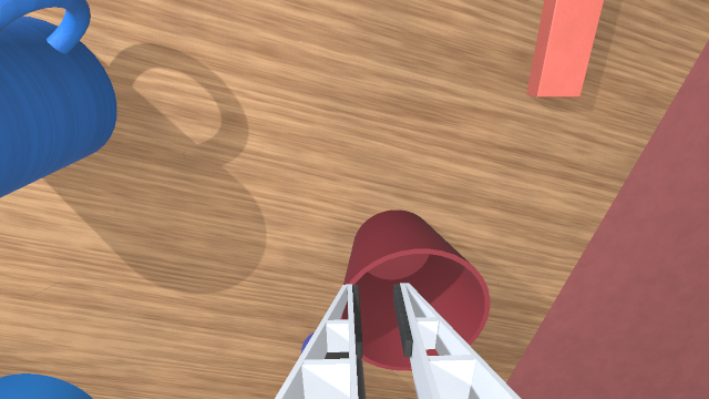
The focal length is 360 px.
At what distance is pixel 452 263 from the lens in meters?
0.238

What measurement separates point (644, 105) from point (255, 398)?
15.22 inches

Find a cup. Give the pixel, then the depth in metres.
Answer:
(422, 272), 0.275 metres

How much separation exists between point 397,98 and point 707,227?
1506 mm

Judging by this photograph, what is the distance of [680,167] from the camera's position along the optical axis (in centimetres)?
110.3

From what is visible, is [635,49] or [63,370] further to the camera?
[63,370]

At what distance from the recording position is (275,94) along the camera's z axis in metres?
0.225

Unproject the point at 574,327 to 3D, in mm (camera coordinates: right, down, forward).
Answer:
(819, 477, 1345)

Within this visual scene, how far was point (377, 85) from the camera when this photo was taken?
0.226 metres

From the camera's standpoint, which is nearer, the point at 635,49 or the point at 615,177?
the point at 635,49

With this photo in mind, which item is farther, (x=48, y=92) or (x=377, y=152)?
(x=377, y=152)

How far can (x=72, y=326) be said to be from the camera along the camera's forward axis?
0.287 m

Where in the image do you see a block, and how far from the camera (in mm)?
(563, 48), 210 mm

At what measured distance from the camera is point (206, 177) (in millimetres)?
244

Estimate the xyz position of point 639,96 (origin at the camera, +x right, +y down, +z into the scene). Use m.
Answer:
(0.188, -0.068, 0.239)

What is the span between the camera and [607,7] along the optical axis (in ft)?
0.707

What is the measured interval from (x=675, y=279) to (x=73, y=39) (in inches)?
67.88

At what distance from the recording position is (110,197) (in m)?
0.246

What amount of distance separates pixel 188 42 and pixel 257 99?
4.8 centimetres
